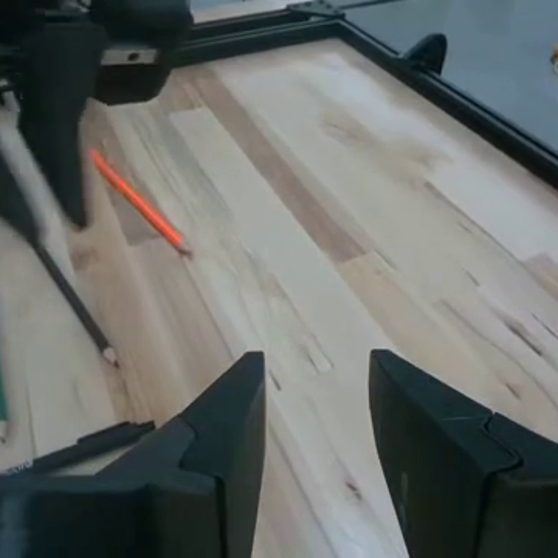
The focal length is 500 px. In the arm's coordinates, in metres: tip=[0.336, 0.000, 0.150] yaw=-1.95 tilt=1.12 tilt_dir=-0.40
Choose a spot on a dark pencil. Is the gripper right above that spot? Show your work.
Dark pencil: at (124, 433)
Spot straight below the gripper: below the picture
Offset right in the picture: about -0.087 m
Offset up in the picture: about 0.067 m
Picture right, in the arm's axes = (cos(yaw), sin(yaw)) = (cos(-1.95), sin(-1.95)) = (-0.370, -0.929)
Picture up, in the arm's axes = (-sin(yaw), cos(yaw)) = (0.929, -0.370)
Move = offset right * picture right + offset up * picture up = -0.087 * (-0.370, -0.929) + 0.067 * (0.929, -0.370) = (0.094, 0.056) m
Goal = tip + move = (0.336, 0.000) + (0.094, 0.056) = (0.430, 0.056) m
Distance to move = sqrt(0.094^2 + 0.056^2) = 0.109 m
Lined up (within 0.02 m)? 0.109 >= 0.02, so no
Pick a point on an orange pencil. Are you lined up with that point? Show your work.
Orange pencil: at (138, 202)
Spot straight below the gripper: below the picture
Offset right in the picture: about -0.116 m
Offset up in the picture: about 0.273 m
Picture right, in the arm's axes = (cos(yaw), sin(yaw)) = (cos(-1.95), sin(-1.95)) = (-0.370, -0.929)
Picture up, in the arm's axes = (-sin(yaw), cos(yaw)) = (0.929, -0.370)
Move = offset right * picture right + offset up * picture up = -0.116 * (-0.370, -0.929) + 0.273 * (0.929, -0.370) = (0.297, 0.007) m
Goal = tip + move = (0.336, 0.000) + (0.297, 0.007) = (0.633, 0.007) m
Distance to move = sqrt(0.297^2 + 0.007^2) = 0.297 m
Lined up (within 0.02 m)? 0.297 >= 0.02, so no
